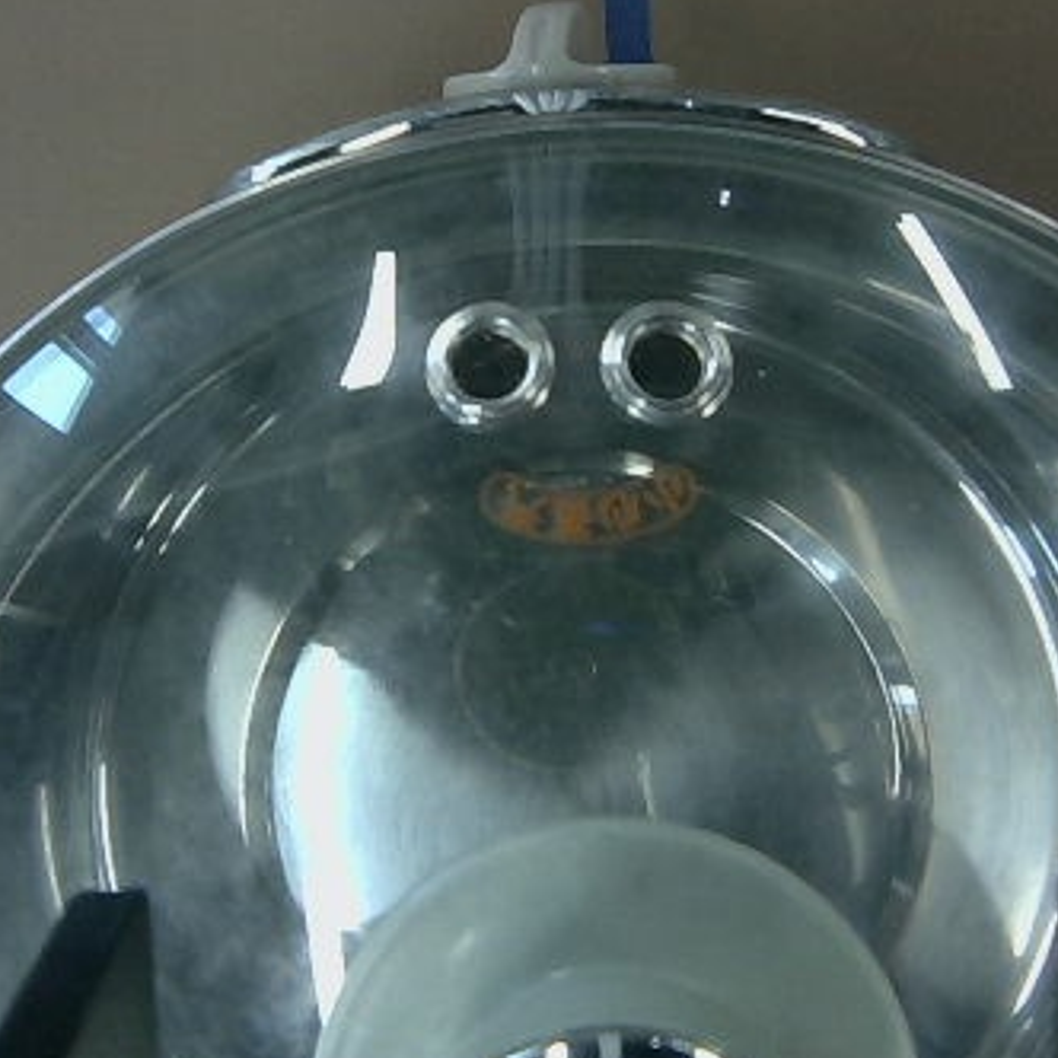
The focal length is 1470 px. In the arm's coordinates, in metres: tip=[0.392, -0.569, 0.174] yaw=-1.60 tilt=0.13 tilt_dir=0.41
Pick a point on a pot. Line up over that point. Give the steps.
Pot: pixel (613, 556)
Where the gripper would land: (593, 891)
Offset right in the picture ≈ 0.005 m
Offset up in the picture ≈ 0.028 m
Picture right, in the arm's axes = (cos(yaw), sin(yaw)) = (cos(-1.60), sin(-1.60)) = (-0.029, -1.000)
Picture up, in the arm's axes = (-sin(yaw), cos(yaw)) = (1.000, -0.029)
Move = offset right * picture right + offset up * picture up = 0.005 * (-0.029, -1.000) + 0.028 * (1.000, -0.029) = (0.028, -0.006) m
New position = tip + move = (0.392, -0.569) + (0.028, -0.006) = (0.420, -0.575) m
Length of the move = sqrt(0.028^2 + (-0.006)^2) = 0.029 m
Lined up before moving (within 0.02 m)? 0.029 >= 0.02, so no
